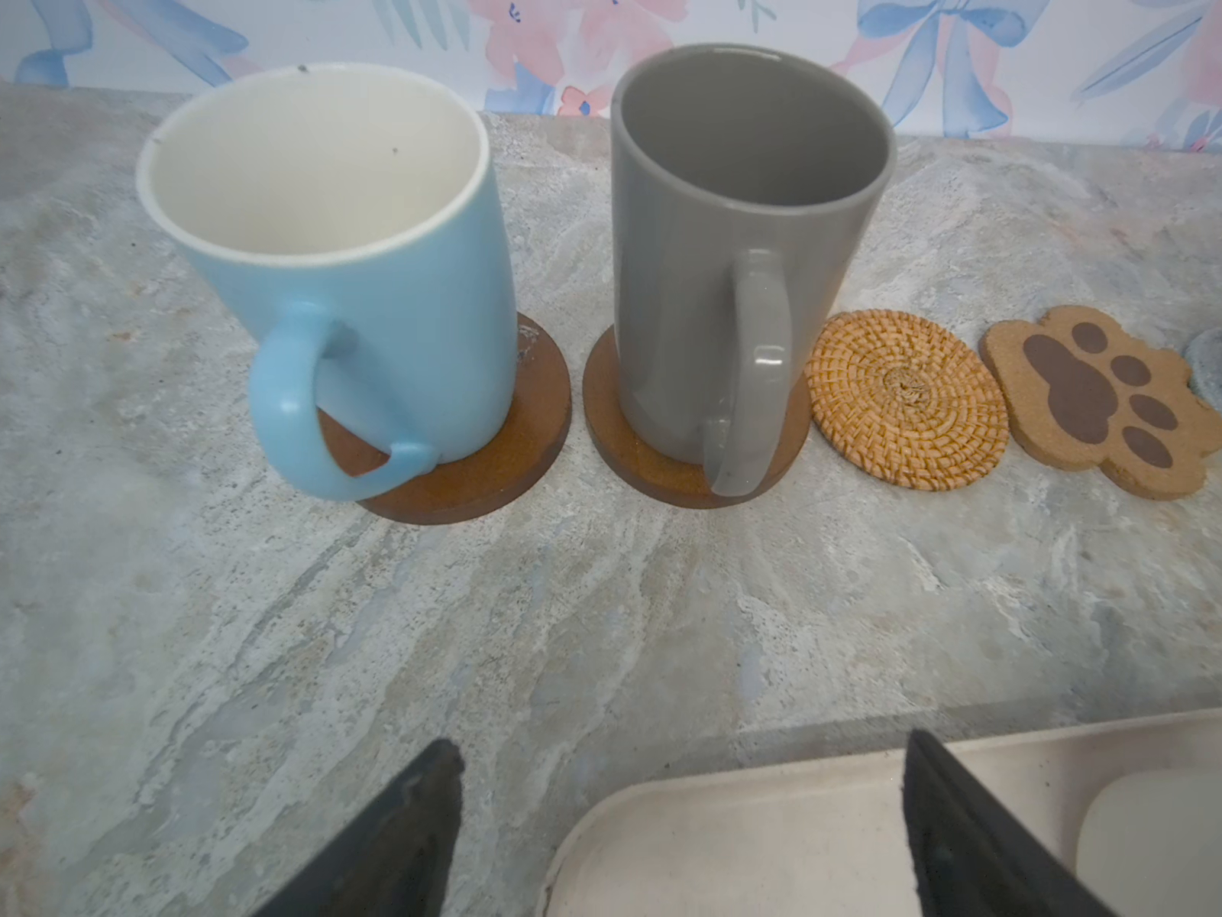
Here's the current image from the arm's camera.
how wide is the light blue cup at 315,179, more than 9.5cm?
Nope
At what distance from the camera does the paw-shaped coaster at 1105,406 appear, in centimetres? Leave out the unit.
26.9
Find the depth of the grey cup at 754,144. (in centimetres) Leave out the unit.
18.0
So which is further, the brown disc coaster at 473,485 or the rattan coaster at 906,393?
rattan coaster
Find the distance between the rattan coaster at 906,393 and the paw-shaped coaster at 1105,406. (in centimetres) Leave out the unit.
10.8
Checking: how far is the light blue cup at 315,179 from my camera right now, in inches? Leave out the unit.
6.5
